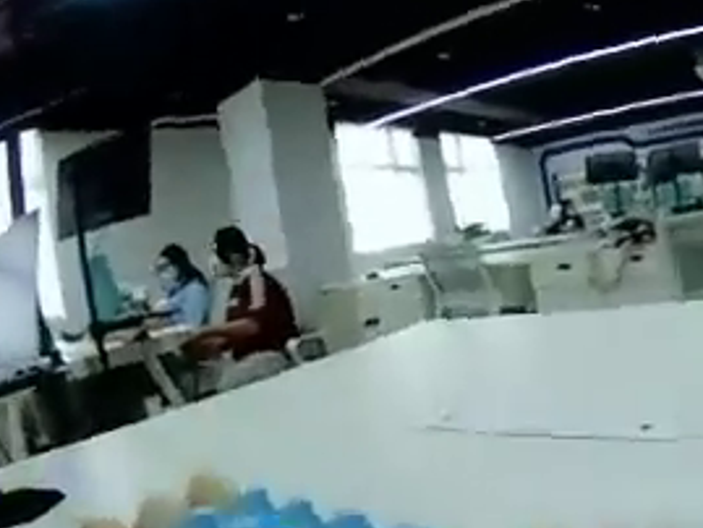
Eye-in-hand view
- the spot at pixel <604, 265> observed depth (centimeters): 251
- the spot at pixel <487, 524> range from camera (centimeters): 33
- the spot at pixel <40, 11> depth (from camera) (centimeters): 74
- distance camera to the spot at pixel <492, 22> (centimeters): 412
- depth of the spot at pixel <584, 448> (centimeters): 40
